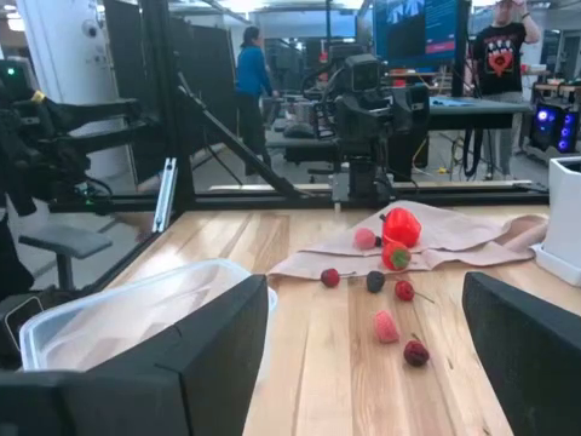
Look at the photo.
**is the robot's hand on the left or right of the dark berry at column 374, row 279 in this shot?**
left

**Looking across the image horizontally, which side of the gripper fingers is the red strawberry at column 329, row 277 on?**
left

